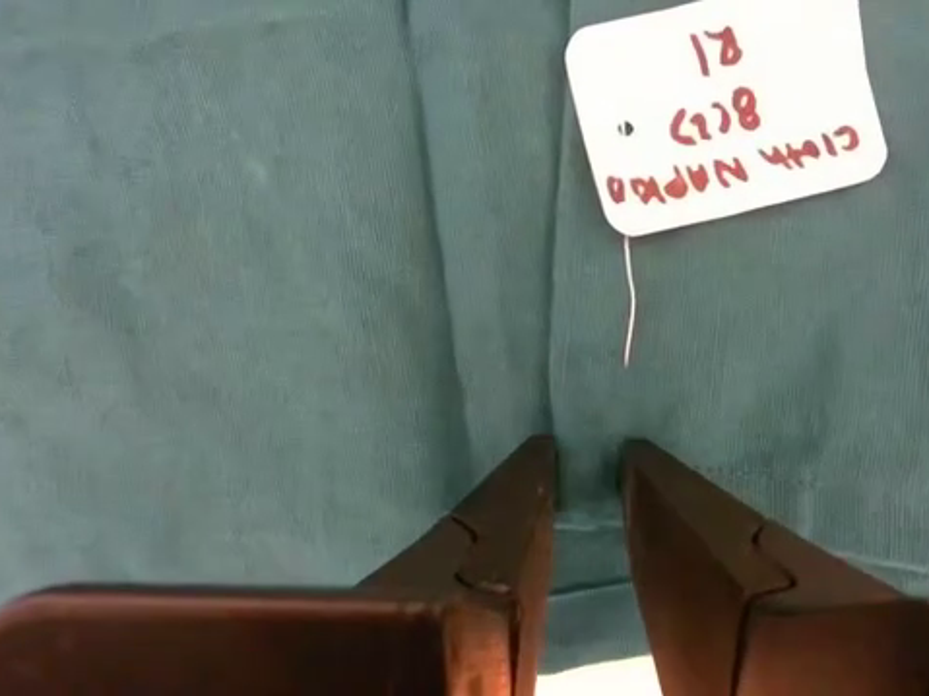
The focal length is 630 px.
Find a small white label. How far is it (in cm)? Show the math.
Location: (722, 84)
Endpoints: (584, 138), (865, 74)
Size in the image = √((865 − 584)² + (138 − 74)²) = 288 px
Physical size ≈ 5.0 cm
Distance = focal length × physical size ÷ size in the image = 630 × 5.0 ÷ 288 = 10.9 cm
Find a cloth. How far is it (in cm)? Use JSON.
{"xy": [264, 274], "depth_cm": 10.6}
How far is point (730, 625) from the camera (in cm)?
6.2
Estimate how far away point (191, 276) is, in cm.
10.5
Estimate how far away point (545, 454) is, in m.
0.096
